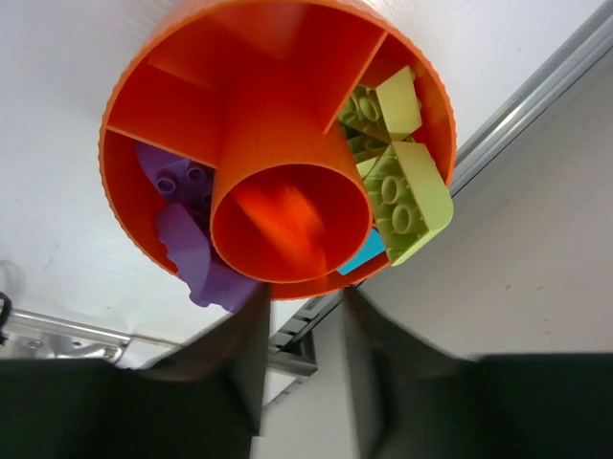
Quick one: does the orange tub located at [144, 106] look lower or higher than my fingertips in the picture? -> In the picture, the orange tub located at [144, 106] appears higher than the fingertips.
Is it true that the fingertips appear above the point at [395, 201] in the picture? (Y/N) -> N.
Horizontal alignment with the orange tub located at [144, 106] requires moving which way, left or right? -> Should be left.
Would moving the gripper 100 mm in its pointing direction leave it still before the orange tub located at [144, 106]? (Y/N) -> N
